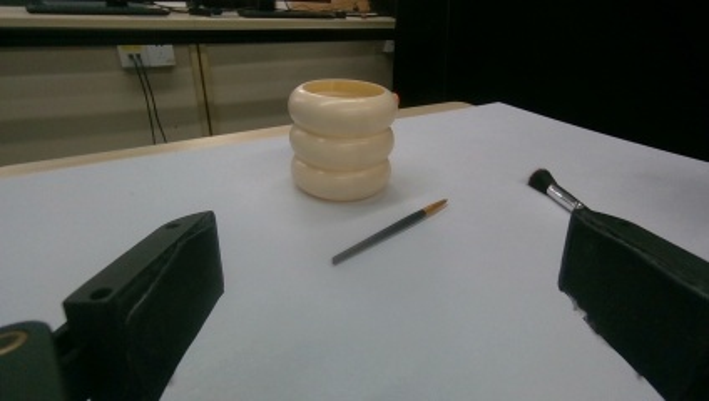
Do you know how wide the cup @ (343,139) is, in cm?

9.8 centimeters

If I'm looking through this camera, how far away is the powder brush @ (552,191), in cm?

37.5 centimeters

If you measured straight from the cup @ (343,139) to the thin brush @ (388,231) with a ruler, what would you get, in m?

0.089 meters

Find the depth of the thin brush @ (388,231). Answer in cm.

30.7 centimeters

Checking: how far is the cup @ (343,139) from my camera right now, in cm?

31.9 centimeters

